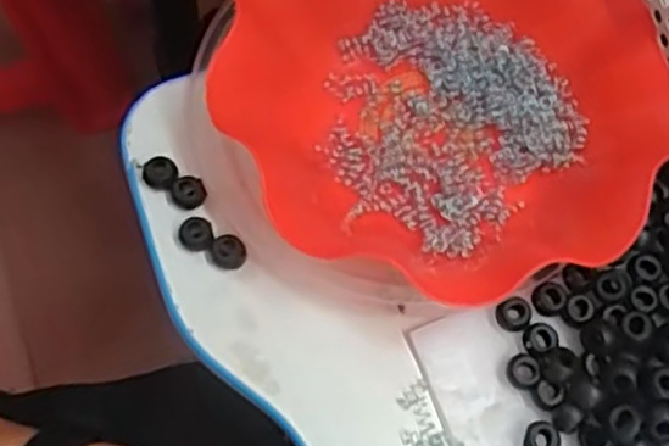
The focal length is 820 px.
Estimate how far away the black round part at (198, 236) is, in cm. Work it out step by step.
Edges: (178, 234), (213, 234)
True size: about 1.8 cm
Size in pixels = 213 - 178 = 35 px
Depth = focal length * true size / size in pixels = 820 * 1.8 / 35 = 42.2 cm
